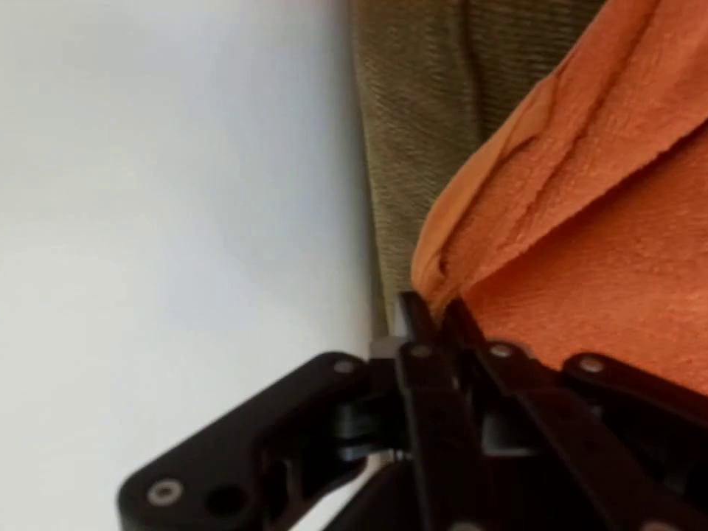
**Point (x=579, y=377) or point (x=440, y=487), which one's closer?**
Point (x=440, y=487) is the nearer one.

**Which sits closer to the camera, point (x=199, y=466) or point (x=414, y=51), in this frame?**
Point (x=199, y=466) is the nearer one.

**Compute the norm of the vector from point (x=440, y=487) to point (x=293, y=414). [metres] No need to be exact.**
Looks like 0.03 meters.

**Report the depth value at point (x=545, y=425). [metres] No need to be exact.**
The depth is 0.09 meters.

**Say the depth of point (x=293, y=414). [metres] No need to be exact.**
0.10 meters or so.

